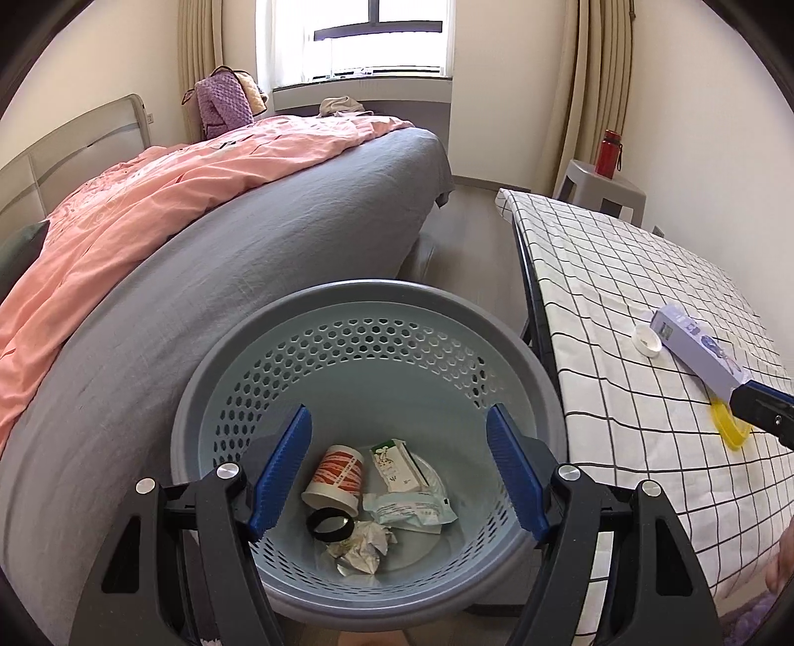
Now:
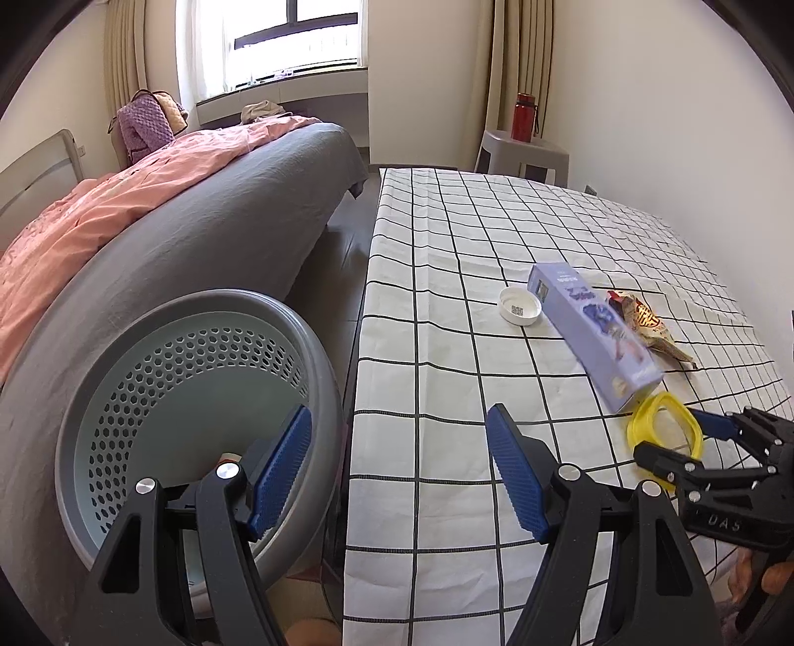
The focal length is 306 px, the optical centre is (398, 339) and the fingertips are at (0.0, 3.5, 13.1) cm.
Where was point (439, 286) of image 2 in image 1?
[594, 315]
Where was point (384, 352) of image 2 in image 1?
[576, 365]
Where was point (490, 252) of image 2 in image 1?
[616, 290]
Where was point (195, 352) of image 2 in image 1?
[349, 340]
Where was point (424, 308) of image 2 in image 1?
[591, 332]
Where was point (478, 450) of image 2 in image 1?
[638, 448]
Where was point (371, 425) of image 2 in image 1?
[583, 424]
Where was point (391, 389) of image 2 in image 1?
[588, 396]
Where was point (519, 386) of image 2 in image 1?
[653, 403]
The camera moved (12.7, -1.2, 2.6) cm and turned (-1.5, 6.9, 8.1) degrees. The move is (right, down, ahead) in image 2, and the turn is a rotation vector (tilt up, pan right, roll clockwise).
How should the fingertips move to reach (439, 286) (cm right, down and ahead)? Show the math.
Match in image 1: (594, 315)
Lens distortion: too large to triangulate
Depth ≈ 26.5 cm
Right of the camera = (x - centre x) × depth / focal length = (439 - 398) × 26.5 / 306 = 3.6 cm
Down from the camera = (y - centre y) × depth / focal length = (286 - 339) × 26.5 / 306 = -4.6 cm
Offset = (right, down, depth) - fingertips = (3.6, -4.6, 26.5) - (0.0, 3.5, 13.1) = (3.6, -8.1, 13.4) cm
Would the fingertips close on that exact spot? no
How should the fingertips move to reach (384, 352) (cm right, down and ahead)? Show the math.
Match in image 1: (576, 365)
Lens distortion: too large to triangulate
Depth ≈ 20.5 cm
Right of the camera = (x - centre x) × depth / focal length = (384 - 398) × 20.5 / 306 = -0.9 cm
Down from the camera = (y - centre y) × depth / focal length = (352 - 339) × 20.5 / 306 = 0.9 cm
Offset = (right, down, depth) - fingertips = (-0.9, 0.9, 20.5) - (0.0, 3.5, 13.1) = (-0.9, -2.6, 7.4) cm
Would the fingertips close on that exact spot? no
